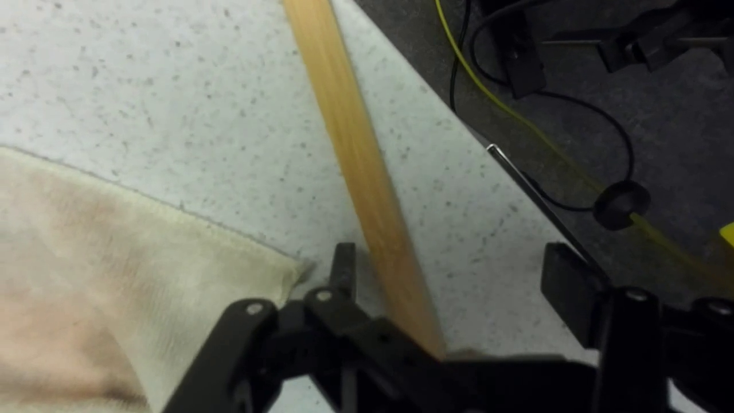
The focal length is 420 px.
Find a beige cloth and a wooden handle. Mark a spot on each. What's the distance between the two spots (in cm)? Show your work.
Beige cloth: pixel (132, 276), depth ≈ 16.4 cm
Wooden handle: pixel (364, 172), depth ≈ 15.4 cm
Offset in the image plane ≈ 9.9 cm
Depth offset = 16.4 - 15.4 = 1.0 cm
Distance = √(offset in the image plane² + depth offset²) = √(9.9² + 1.0²) = 10.0 cm
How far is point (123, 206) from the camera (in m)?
0.160
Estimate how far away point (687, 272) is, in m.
1.108
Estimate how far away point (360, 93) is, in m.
0.146
